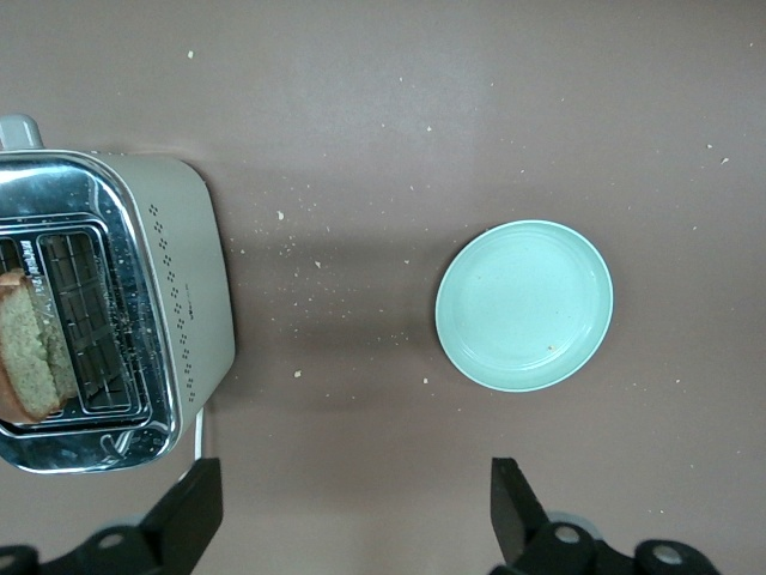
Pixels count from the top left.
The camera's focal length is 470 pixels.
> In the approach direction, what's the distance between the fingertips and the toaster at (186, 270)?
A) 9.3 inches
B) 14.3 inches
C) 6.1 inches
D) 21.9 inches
A
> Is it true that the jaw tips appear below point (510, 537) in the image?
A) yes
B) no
B
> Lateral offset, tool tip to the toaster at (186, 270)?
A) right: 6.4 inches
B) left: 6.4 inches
B
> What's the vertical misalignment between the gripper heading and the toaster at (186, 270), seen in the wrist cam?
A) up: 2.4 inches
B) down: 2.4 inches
A
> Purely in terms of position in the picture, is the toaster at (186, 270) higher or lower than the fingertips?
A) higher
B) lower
A
